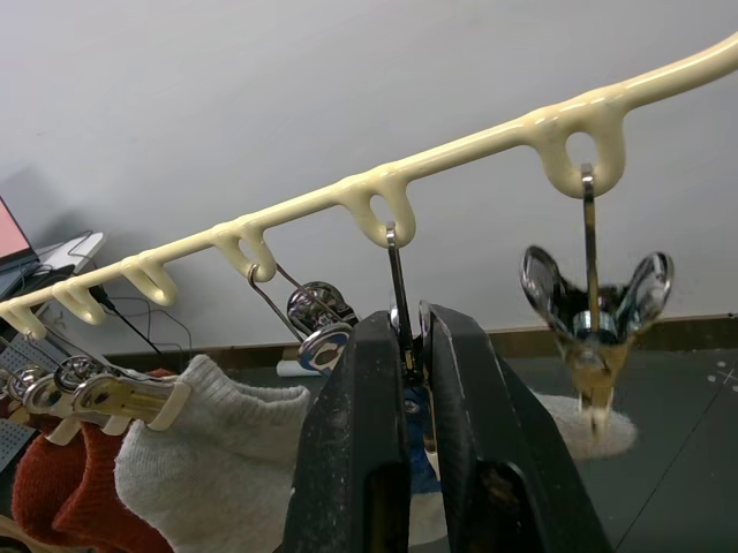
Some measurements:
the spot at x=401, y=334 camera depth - 10 cm.
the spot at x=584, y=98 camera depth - 9 cm.
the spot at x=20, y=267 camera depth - 96 cm.
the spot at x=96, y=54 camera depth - 80 cm.
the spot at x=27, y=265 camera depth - 95 cm.
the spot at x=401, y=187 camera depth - 11 cm.
